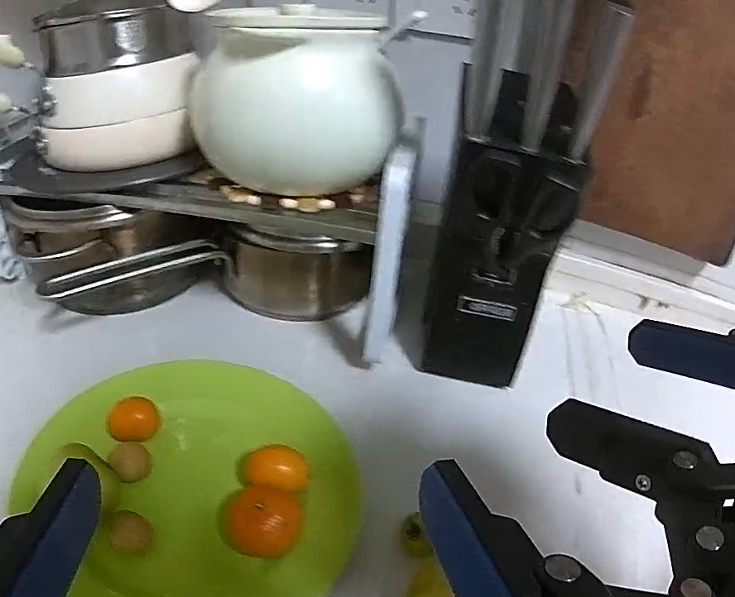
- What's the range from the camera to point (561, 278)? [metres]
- Around 0.537m.
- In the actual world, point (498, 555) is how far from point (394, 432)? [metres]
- approx 0.283m
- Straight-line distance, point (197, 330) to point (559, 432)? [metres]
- About 0.351m.
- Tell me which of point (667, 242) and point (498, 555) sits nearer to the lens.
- Point (498, 555) is nearer the lens.
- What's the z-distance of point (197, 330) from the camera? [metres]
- Maybe 0.425m.
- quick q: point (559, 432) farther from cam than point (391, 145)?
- no
